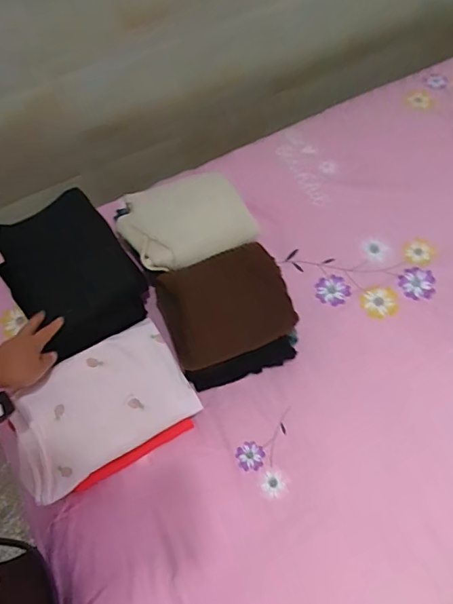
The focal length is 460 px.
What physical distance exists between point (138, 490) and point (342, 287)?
493mm

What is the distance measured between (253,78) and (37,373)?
857 mm

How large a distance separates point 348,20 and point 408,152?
1.306ft

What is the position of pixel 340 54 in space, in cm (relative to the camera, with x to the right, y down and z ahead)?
(29.5, -63.8, 119.9)

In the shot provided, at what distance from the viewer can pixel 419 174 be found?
931mm

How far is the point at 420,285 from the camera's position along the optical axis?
0.864 m

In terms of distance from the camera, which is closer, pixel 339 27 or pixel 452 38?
pixel 339 27

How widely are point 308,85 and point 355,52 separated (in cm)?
14.4

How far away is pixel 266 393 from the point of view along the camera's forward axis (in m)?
0.790

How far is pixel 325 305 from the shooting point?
847 millimetres

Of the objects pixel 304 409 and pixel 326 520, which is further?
pixel 304 409

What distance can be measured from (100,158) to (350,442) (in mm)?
852

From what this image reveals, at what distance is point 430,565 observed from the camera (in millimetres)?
661

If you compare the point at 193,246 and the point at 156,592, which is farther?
the point at 193,246

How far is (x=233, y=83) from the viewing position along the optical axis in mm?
1101

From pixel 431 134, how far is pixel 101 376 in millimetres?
818

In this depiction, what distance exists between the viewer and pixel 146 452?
729mm

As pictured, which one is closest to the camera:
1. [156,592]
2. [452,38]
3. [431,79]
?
[156,592]

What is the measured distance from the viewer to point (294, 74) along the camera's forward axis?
1163 millimetres

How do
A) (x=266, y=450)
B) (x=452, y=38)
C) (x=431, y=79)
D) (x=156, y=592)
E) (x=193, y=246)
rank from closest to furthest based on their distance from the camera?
(x=156, y=592) < (x=266, y=450) < (x=193, y=246) < (x=431, y=79) < (x=452, y=38)

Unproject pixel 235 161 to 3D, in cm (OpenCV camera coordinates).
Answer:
(1.8, -27.8, 92.3)

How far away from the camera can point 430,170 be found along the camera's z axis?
94.1cm

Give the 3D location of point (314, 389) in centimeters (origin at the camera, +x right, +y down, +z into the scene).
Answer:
(14.8, 14.6, 77.9)
